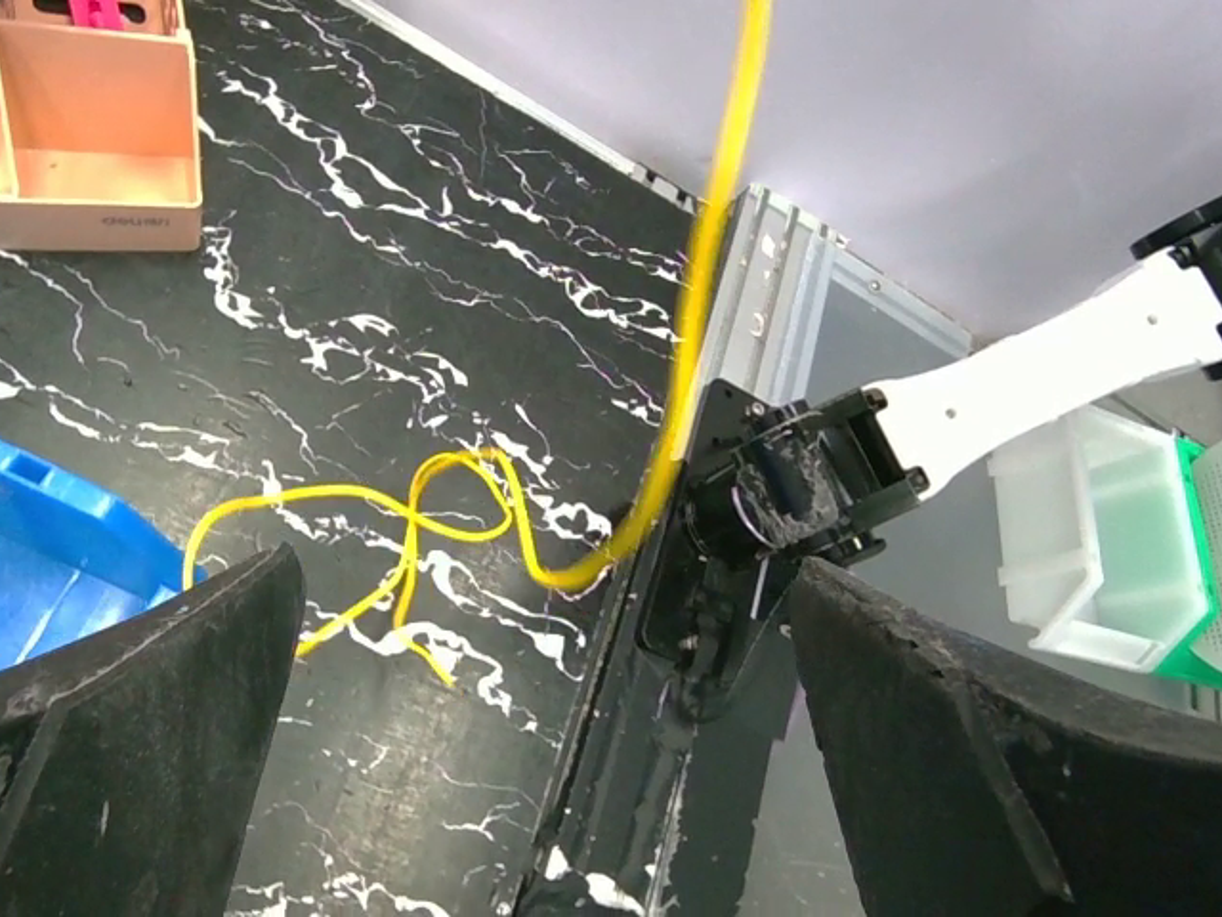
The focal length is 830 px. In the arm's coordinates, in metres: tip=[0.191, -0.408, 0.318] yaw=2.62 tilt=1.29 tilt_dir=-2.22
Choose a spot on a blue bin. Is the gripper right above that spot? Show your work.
Blue bin: at (52, 564)
Where the gripper would land: (296, 713)
Error right in the picture ≈ -0.118 m
Error up in the picture ≈ 0.060 m
Picture right, in the arm's axes = (cos(yaw), sin(yaw)) = (cos(2.62), sin(2.62)) = (-0.867, 0.498)
Picture up, in the arm's axes = (-sin(yaw), cos(yaw)) = (-0.498, -0.867)
Move = error right × picture right + error up × picture up = -0.118 × (-0.867, 0.498) + 0.060 × (-0.498, -0.867) = (0.072, -0.111) m
New position = tip + move = (0.191, -0.408) + (0.072, -0.111) = (0.263, -0.519) m
Length of the move = √(0.072² + (-0.111)²) = 0.132 m
Lined up (within 0.02 m)? 0.132 ≥ 0.02, so no
